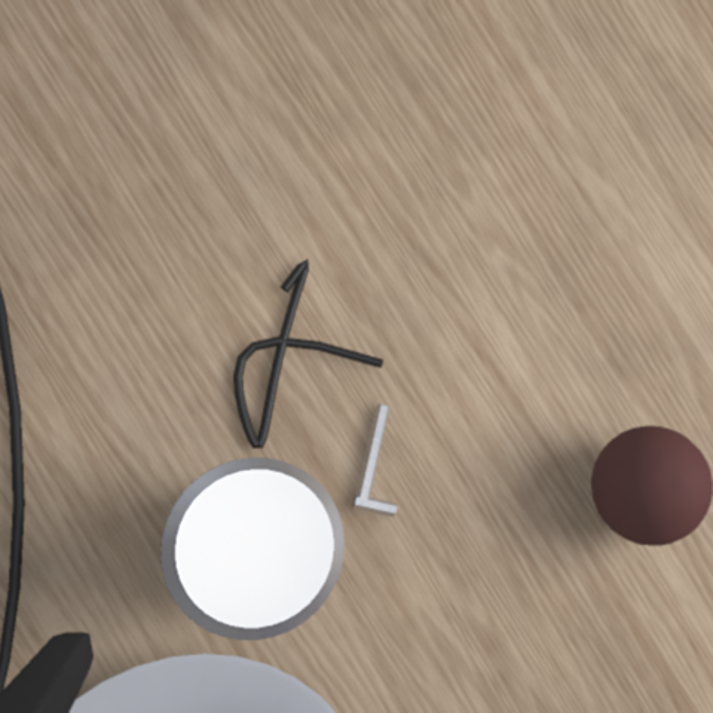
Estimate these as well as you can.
Input: Need the left-right offset of the can wrt the fingertips. (Unit: m)
Output: left: 0.058
Input: Say whether the hex key is less than 0.1 m from the pincer tips.
Output: no
Input: Tell me whether the jaws would still fall short of the can once pushed 0.3 m along their axis.
Output: no
